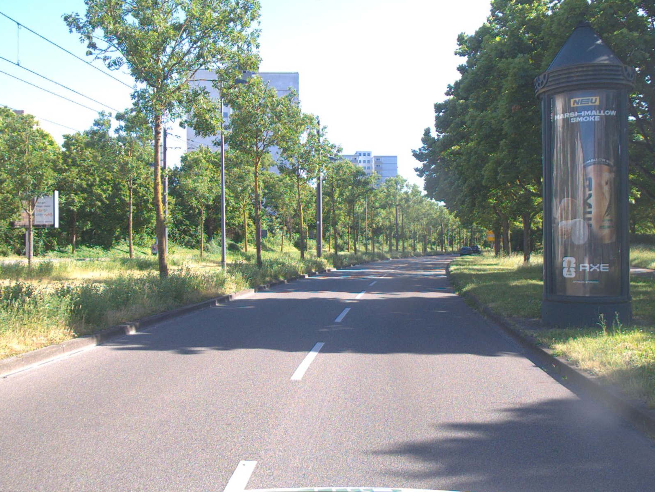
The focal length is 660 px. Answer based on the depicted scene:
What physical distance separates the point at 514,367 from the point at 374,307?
26.2ft

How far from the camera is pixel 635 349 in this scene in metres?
8.31

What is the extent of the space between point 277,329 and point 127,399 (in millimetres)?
5386

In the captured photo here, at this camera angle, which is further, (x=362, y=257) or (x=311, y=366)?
(x=362, y=257)

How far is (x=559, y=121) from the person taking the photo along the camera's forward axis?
11816 mm

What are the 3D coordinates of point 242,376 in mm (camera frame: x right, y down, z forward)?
(-994, 1447, 7715)

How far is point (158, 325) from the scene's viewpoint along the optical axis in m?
12.2

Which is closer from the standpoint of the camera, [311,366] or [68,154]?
[311,366]

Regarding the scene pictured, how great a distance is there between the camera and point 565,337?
999cm

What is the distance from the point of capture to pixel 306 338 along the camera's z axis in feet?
35.9

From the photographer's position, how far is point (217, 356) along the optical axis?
902 cm

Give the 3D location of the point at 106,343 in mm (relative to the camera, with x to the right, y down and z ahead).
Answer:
(-3366, 1414, 9993)

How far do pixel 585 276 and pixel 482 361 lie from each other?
11.4ft

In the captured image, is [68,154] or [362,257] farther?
[68,154]

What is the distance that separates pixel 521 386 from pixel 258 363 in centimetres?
328

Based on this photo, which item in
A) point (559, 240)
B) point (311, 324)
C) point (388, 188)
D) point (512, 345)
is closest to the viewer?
point (512, 345)

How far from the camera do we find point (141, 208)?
64759 millimetres

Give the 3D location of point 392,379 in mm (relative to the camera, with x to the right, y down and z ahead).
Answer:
(762, 1482, 7760)

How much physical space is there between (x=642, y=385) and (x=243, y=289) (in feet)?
46.4

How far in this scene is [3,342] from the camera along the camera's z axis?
7.95 metres

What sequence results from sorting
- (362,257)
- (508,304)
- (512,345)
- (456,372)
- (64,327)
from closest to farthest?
(456,372), (64,327), (512,345), (508,304), (362,257)

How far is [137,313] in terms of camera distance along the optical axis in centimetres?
1171

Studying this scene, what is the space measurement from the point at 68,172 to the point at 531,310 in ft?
168
